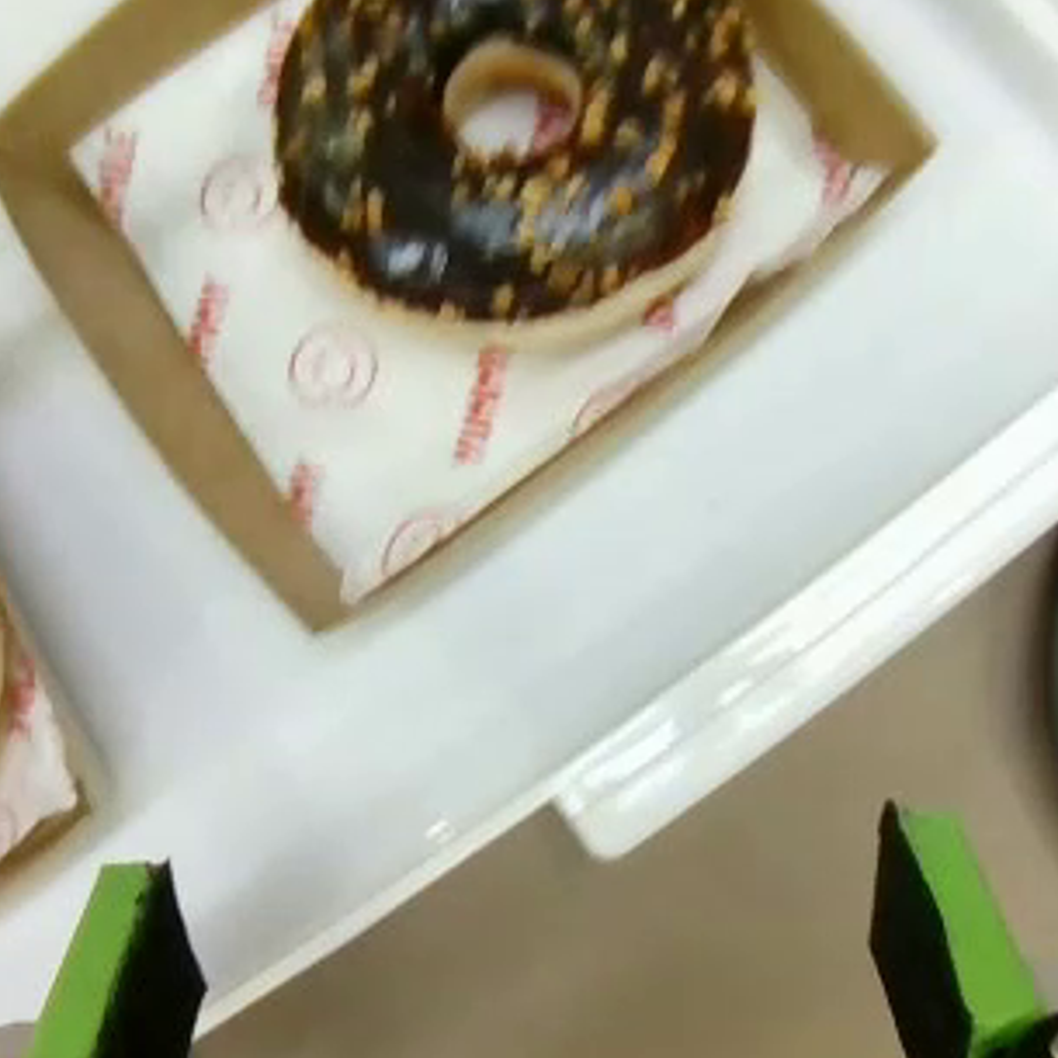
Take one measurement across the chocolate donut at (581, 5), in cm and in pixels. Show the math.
Actual size ≈ 8.8 cm
Opposite edges: (286, 62), (744, 160)
Apparent size = √((744 - 286)² + (160 - 62)²) = 468 px
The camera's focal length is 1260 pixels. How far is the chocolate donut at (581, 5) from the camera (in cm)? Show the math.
Distance = focal length × actual size / apparent size = 1260 × 8.8 / 468 = 23.7 cm
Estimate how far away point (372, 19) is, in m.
0.224
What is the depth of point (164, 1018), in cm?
12.5
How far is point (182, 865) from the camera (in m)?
0.248
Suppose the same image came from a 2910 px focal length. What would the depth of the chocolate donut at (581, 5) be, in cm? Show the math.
Distance = focal length × actual size / apparent size = 2910 × 8.8 / 468 = 54.7 cm
